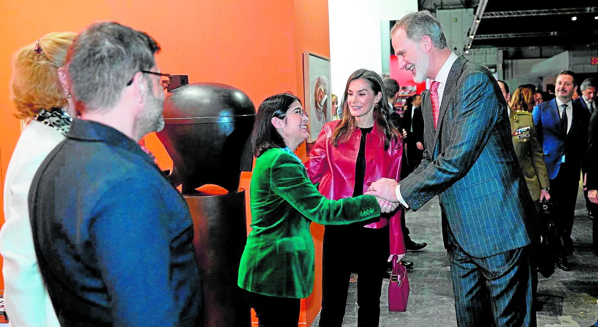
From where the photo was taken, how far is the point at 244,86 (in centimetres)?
354

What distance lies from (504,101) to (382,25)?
6.07 meters

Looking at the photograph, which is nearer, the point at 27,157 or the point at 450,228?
the point at 27,157

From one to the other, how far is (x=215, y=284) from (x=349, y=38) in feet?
19.2

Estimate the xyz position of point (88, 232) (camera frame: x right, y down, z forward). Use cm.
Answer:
(-43, 14, 107)

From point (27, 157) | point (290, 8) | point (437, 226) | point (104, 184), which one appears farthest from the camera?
point (437, 226)

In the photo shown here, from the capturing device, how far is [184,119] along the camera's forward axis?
2318 millimetres

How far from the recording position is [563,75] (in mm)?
5680

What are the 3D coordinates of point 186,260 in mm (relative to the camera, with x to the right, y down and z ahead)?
(-258, 222, 1199)

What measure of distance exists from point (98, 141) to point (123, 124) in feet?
0.23

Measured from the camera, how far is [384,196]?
2.61 meters

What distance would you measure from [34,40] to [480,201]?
3196mm

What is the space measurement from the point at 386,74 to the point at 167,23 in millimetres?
3616

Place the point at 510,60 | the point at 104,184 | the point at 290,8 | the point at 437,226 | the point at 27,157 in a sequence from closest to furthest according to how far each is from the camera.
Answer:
1. the point at 104,184
2. the point at 27,157
3. the point at 290,8
4. the point at 437,226
5. the point at 510,60

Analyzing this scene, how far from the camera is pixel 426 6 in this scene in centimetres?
1861

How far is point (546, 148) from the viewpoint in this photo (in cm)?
552

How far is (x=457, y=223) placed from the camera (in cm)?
235

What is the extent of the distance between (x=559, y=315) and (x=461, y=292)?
1.97 meters

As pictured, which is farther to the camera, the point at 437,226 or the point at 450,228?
the point at 437,226

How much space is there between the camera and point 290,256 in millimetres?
2338

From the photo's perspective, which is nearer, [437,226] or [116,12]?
[116,12]

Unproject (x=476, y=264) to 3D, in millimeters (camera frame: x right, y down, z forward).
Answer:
(807, 460, 2383)

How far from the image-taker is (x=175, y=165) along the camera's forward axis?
2492mm
